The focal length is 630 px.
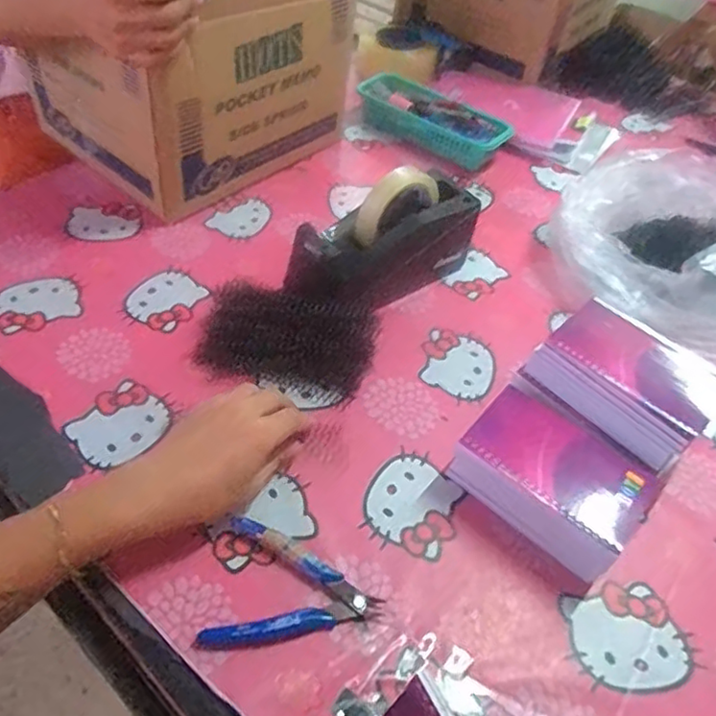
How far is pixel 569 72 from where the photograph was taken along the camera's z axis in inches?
41.46

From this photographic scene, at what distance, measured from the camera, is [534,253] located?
29.90 inches

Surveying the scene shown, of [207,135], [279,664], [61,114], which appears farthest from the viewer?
[61,114]

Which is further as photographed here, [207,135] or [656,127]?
[656,127]

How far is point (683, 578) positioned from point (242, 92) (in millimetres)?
620

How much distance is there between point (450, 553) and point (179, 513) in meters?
0.21

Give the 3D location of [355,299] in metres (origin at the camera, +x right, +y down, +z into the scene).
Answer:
(-0.003, -0.057, 0.599)

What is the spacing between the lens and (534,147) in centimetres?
89.2

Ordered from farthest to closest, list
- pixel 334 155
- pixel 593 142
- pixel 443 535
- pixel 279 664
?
pixel 593 142
pixel 334 155
pixel 443 535
pixel 279 664

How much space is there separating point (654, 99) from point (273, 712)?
1.08m

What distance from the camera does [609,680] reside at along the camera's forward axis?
1.479ft

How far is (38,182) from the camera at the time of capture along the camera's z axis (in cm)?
73.8

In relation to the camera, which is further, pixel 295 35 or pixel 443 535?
pixel 295 35

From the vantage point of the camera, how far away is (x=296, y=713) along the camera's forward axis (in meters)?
0.42

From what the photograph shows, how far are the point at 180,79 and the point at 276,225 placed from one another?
204mm

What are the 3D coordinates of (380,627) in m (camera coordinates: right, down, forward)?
(0.015, 0.184, 0.455)

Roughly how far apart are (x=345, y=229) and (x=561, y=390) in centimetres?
24.8

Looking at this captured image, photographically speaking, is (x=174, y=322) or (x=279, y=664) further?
(x=174, y=322)

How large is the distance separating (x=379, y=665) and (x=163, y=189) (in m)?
0.53

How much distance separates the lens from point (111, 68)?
609 millimetres

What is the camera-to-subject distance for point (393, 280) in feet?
2.08

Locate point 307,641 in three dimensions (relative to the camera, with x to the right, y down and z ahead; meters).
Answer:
(-0.035, 0.190, 0.443)

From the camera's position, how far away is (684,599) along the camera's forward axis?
49.8 centimetres
